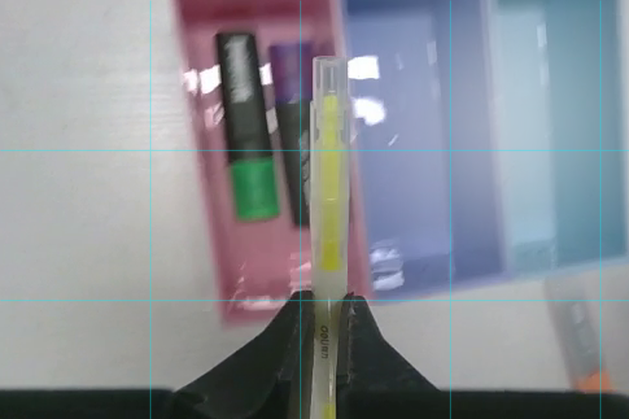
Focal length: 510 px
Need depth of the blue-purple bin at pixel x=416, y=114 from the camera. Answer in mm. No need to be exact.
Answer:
316 millimeters.
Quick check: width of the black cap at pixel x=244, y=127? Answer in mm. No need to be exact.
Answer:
24 millimeters.
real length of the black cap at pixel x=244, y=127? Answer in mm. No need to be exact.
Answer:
105 millimeters.
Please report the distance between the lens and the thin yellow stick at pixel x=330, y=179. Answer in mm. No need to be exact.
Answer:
140 millimeters.
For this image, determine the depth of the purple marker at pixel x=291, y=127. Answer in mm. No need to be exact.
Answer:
287 millimeters.
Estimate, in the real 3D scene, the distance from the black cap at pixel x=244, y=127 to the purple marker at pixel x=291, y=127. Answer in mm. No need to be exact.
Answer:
26 millimeters.
